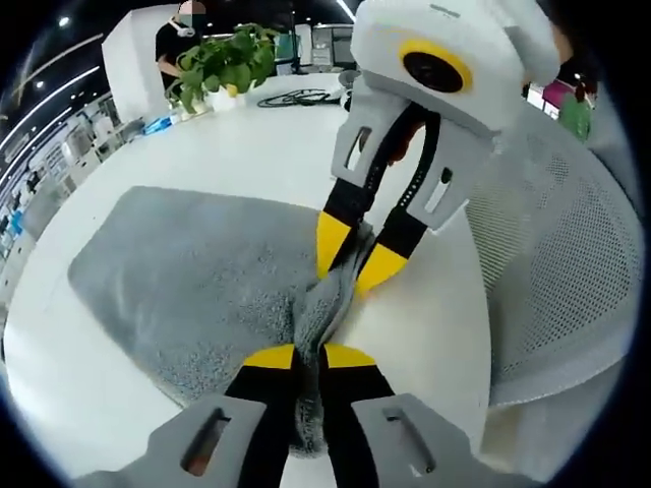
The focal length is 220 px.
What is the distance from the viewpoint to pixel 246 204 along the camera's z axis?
0.189m

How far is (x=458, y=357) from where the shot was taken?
0.109 m

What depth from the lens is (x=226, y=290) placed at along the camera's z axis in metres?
0.134

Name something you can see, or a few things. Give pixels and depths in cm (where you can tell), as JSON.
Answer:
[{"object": "white round table", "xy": [254, 153], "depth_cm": 29.4}, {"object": "potted plant", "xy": [219, 66]}, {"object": "black cable", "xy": [290, 99]}, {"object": "grey towel", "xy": [193, 275], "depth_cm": 14.0}]

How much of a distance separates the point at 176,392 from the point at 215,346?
1.74 inches

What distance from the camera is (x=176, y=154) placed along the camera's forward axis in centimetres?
34.4

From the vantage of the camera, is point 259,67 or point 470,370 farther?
point 259,67

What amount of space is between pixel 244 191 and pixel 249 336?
168 mm

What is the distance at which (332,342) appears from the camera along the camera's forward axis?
0.409 ft

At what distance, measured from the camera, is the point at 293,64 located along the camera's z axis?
1417 millimetres

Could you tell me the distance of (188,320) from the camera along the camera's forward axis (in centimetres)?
11.7

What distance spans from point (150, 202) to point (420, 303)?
30.5 centimetres

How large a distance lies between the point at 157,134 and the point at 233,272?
77.2cm

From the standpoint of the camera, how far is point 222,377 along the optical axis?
0.312ft

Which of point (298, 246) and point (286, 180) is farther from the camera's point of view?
point (286, 180)

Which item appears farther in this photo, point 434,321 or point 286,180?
point 286,180

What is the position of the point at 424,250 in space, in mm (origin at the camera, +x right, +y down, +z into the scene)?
(91, 3, 169)

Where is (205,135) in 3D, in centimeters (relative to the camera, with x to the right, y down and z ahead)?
(-25.4, -25.1, 39.0)
